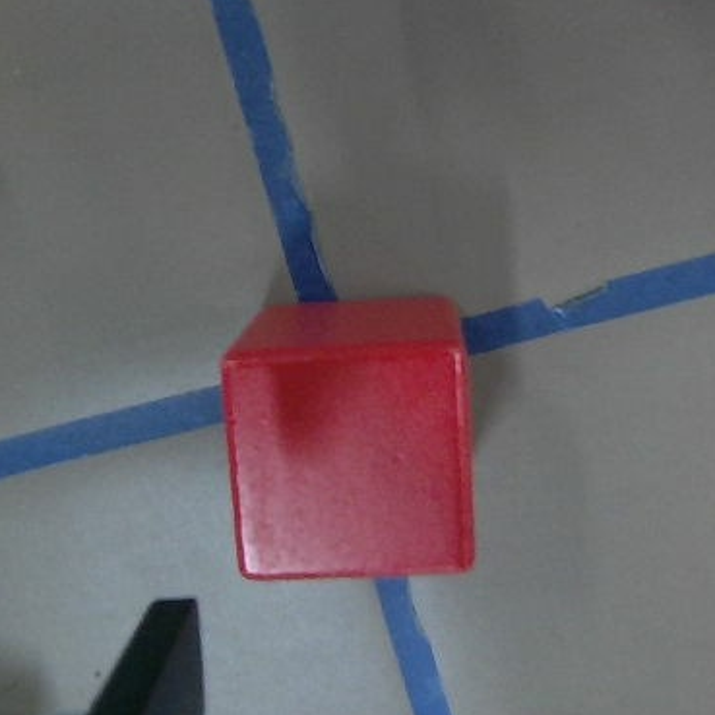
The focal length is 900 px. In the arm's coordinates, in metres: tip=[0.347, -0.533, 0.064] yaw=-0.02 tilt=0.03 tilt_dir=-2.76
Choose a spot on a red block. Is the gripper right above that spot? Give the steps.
Red block: at (347, 394)
Where the gripper would land: (464, 563)
Gap right in the image: about -0.022 m
Gap up in the image: about 0.036 m
Image right, in the arm's axes = (cos(yaw), sin(yaw)) = (cos(-0.02), sin(-0.02)) = (1.000, -0.020)
Image up, in the arm's axes = (-sin(yaw), cos(yaw)) = (0.020, 1.000)
Move = gap right * image right + gap up * image up = -0.022 * (1.000, -0.020) + 0.036 * (0.020, 1.000) = (-0.021, 0.036) m
New position = tip + move = (0.347, -0.533) + (-0.021, 0.036) = (0.326, -0.497) m
Distance to move = sqrt((-0.021)^2 + 0.036^2) = 0.042 m
Lined up (within 0.02 m)? 0.042 >= 0.02, so no
